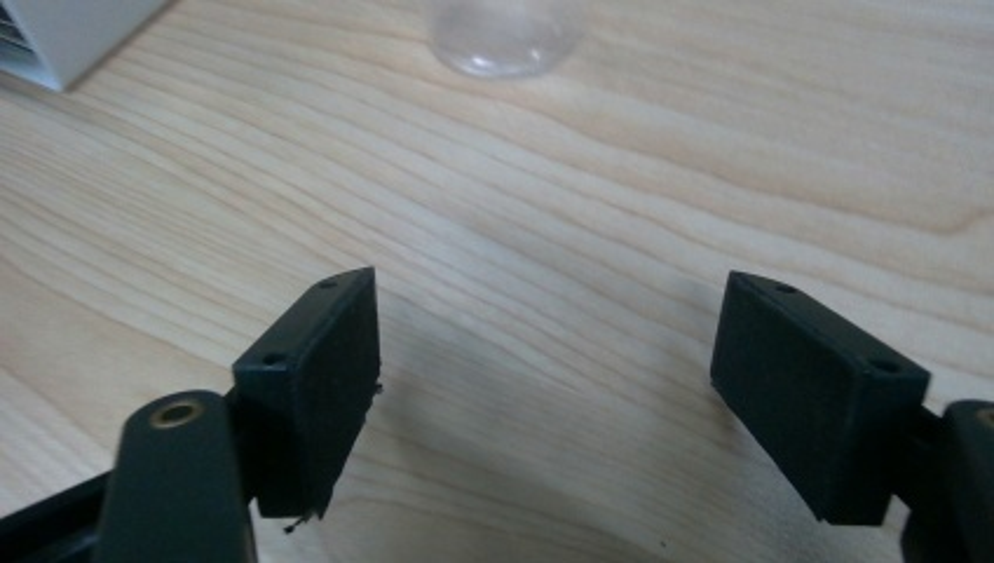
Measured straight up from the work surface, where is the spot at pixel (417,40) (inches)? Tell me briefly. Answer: It's 0.0 inches up.
